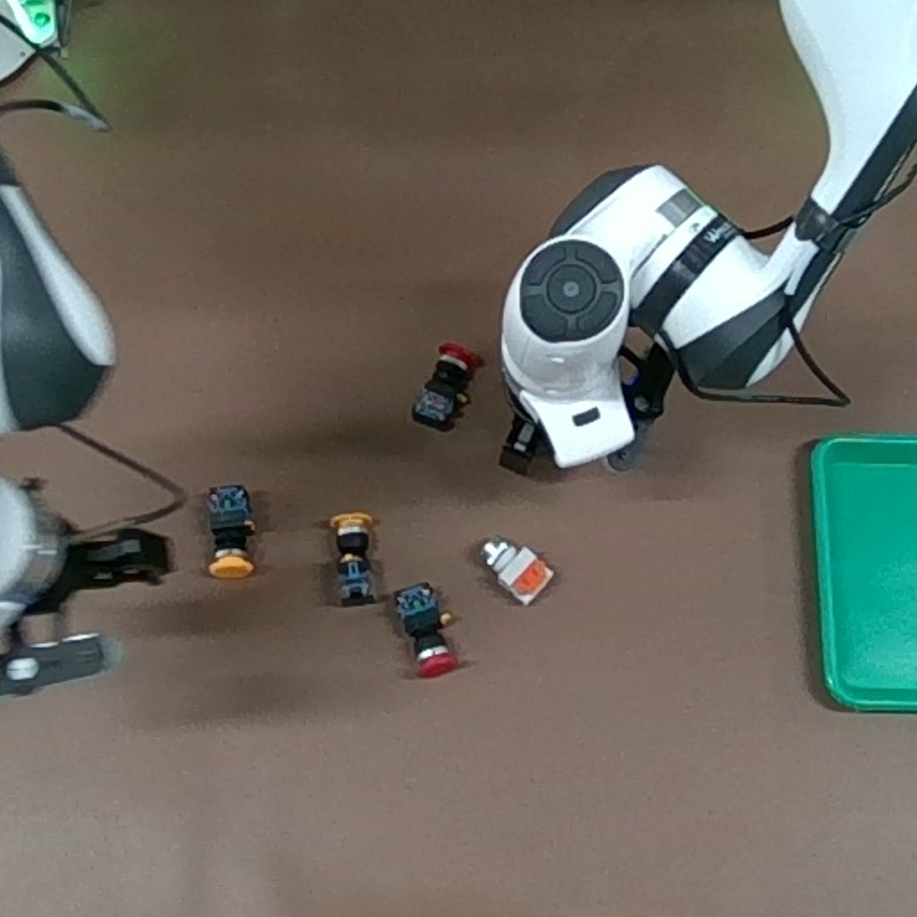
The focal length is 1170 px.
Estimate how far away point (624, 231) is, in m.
0.795
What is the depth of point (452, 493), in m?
1.109
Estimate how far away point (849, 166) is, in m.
0.738
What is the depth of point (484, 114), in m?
1.249
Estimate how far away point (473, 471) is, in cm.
112.0
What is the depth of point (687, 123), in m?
1.249
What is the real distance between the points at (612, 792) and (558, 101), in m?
0.710
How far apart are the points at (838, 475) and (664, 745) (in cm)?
30.3
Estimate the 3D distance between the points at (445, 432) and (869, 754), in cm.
47.8
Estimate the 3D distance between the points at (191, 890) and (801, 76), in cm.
102.1
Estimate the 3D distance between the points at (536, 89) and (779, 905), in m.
0.834
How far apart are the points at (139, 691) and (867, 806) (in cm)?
64.6
